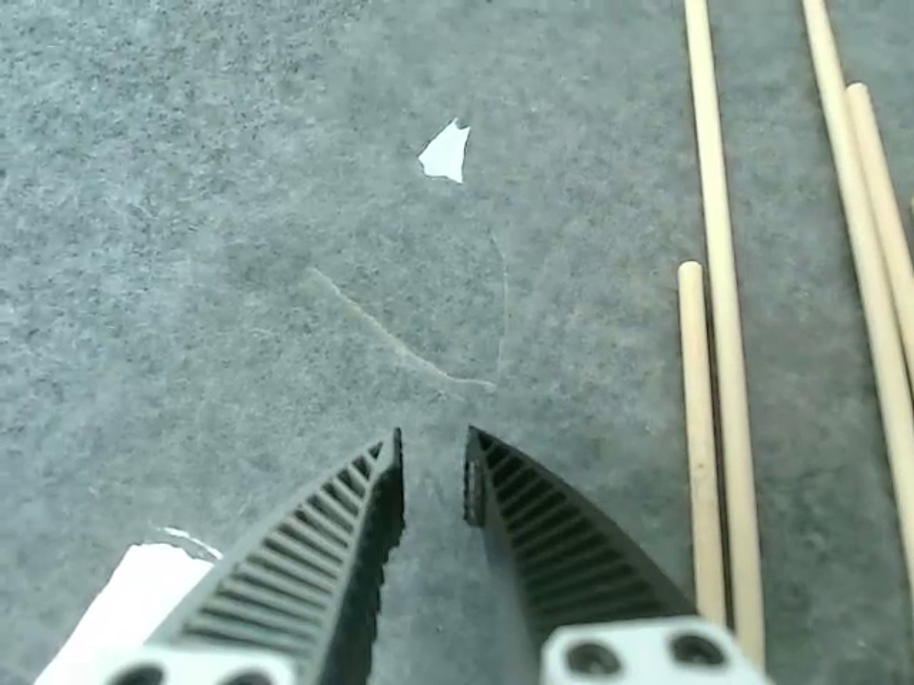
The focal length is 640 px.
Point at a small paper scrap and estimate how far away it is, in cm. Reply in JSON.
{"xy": [444, 149], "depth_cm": 17.9}
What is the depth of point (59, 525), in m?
0.154
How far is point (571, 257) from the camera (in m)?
0.169
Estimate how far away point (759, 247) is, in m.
0.168
